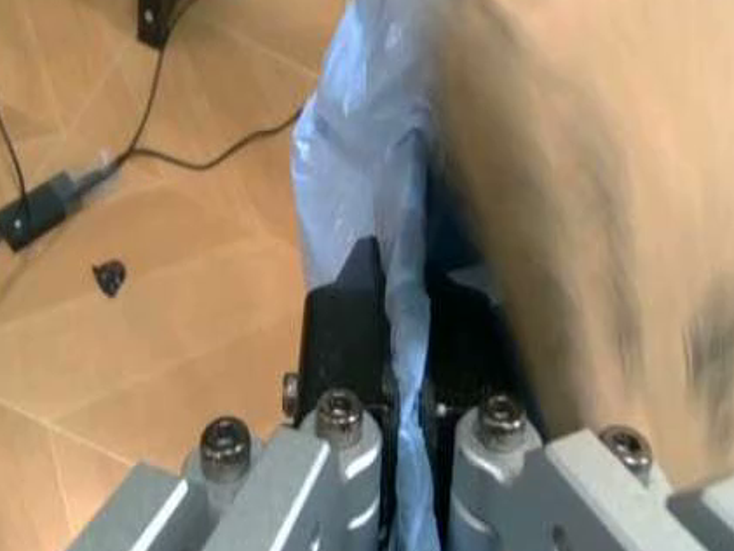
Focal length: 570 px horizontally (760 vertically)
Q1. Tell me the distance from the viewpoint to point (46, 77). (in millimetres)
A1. Roughly 1059 millimetres.

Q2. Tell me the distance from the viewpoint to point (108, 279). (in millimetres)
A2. Roughly 912 millimetres.

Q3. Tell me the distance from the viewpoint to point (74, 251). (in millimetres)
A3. Roughly 918 millimetres.

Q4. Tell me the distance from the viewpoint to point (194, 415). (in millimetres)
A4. Roughly 863 millimetres.

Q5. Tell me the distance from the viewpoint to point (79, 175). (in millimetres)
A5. Roughly 965 millimetres.

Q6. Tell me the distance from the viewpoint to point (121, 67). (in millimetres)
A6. Roughly 1132 millimetres.

